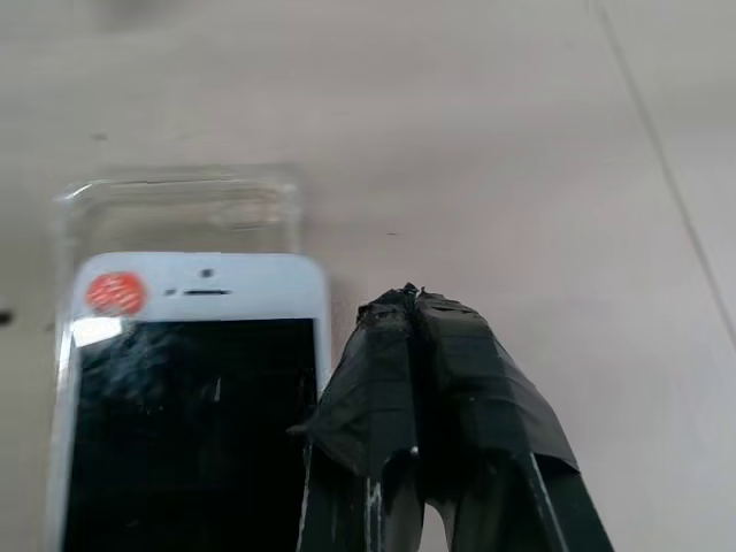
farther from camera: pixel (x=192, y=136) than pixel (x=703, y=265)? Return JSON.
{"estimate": false}
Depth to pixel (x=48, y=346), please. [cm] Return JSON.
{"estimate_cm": 11}
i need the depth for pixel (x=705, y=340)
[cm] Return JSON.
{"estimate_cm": 15}
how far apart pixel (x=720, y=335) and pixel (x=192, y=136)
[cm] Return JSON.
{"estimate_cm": 18}
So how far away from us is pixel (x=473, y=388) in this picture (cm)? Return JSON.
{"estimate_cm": 6}
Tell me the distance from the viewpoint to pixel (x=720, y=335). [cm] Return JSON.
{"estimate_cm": 15}
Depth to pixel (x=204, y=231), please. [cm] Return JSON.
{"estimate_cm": 12}
